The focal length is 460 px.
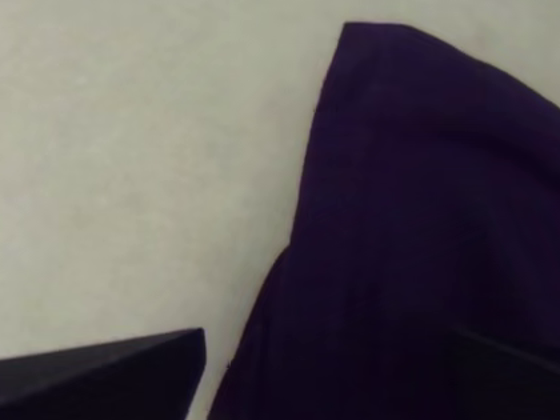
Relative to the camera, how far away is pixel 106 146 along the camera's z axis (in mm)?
180

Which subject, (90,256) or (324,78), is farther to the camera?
(324,78)

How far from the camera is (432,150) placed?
0.481ft

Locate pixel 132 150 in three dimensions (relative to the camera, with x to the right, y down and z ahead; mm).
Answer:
(-60, -24, 179)

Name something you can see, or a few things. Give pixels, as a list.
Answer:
- shirt [464, 218]

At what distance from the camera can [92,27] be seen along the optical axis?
0.198 metres

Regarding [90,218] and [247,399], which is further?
[90,218]

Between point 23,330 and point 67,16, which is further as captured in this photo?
point 67,16

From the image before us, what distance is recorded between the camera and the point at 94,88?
188 mm

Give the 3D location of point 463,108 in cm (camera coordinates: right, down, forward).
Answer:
(6.3, -3.6, 14.8)

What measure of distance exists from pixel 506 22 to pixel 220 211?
6.60 inches

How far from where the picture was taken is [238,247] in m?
0.168

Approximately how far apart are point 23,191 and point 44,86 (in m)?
0.051

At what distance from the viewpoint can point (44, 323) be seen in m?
0.160

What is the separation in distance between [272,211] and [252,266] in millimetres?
22

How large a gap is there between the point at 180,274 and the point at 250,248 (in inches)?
1.07

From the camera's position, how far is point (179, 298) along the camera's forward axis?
163 millimetres

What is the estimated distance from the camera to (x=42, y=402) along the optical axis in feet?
0.166
